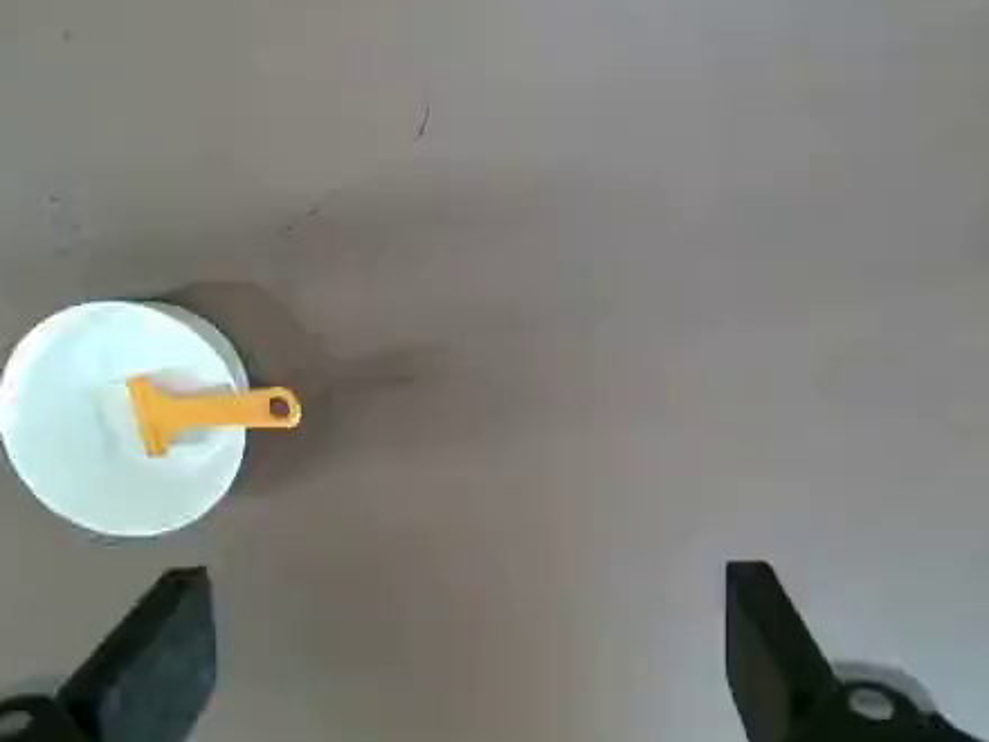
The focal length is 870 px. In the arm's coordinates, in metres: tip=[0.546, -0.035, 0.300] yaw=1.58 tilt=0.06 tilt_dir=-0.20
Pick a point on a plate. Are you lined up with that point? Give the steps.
Plate: at (91, 455)
Where the gripper would land: (517, 269)
Gap right in the image ~ -0.221 m
Gap up in the image ~ -0.093 m
Image right, in the arm's axes = (cos(yaw), sin(yaw)) = (cos(1.58), sin(1.58)) = (-0.009, 1.000)
Image up, in the arm's axes = (-sin(yaw), cos(yaw)) = (-1.000, -0.009)
Move = gap right * image right + gap up * image up = -0.221 * (-0.009, 1.000) + (-0.093) * (-1.000, -0.009) = (0.095, -0.220) m
New position = tip + move = (0.546, -0.035) + (0.095, -0.220) = (0.641, -0.255) m
Length of the move = sqrt(0.095**2 + (-0.220)**2) = 0.240 m
Lined up (within 0.02 m)? 0.240 >= 0.02, so no
